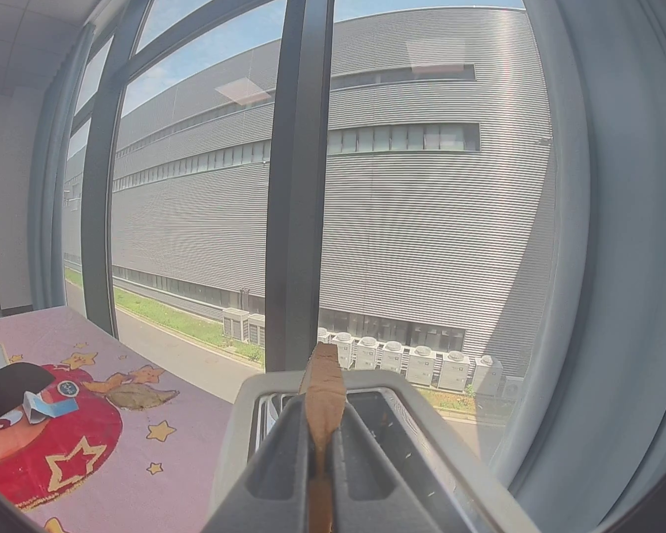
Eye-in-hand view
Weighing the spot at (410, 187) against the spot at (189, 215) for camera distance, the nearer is the spot at (410, 187).
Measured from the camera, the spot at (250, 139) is 65.5 cm away.
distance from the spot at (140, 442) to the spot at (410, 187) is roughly 61.4 cm
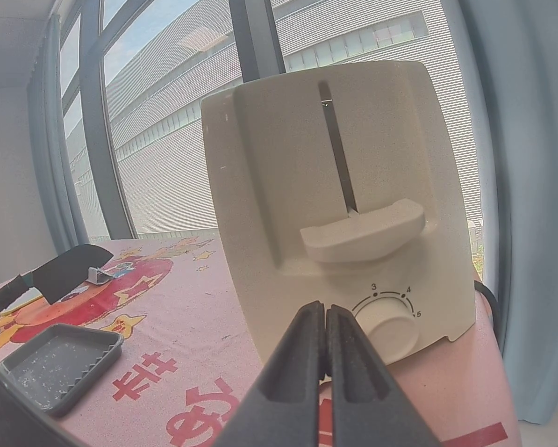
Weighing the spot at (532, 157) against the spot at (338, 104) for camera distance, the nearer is the spot at (338, 104).
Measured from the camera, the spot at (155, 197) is 130.0 cm away.
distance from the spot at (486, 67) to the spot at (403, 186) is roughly 47.1 cm
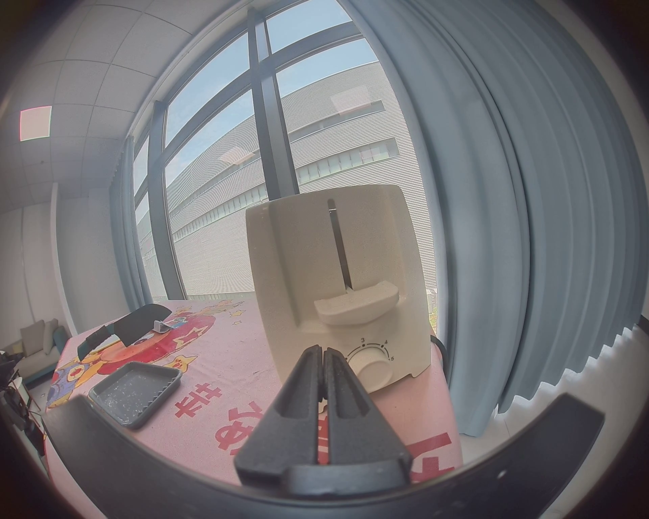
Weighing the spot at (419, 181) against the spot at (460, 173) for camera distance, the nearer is the spot at (460, 173).
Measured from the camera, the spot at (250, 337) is 26.3 cm away.
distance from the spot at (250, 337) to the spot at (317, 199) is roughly 25.8 cm
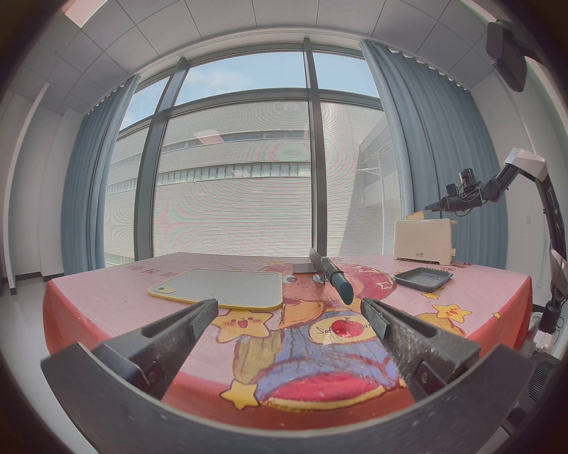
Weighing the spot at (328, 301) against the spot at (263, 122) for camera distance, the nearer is the spot at (328, 301).
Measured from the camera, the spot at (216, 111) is 107.8 cm away.
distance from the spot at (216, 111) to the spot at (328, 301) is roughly 155.8 cm
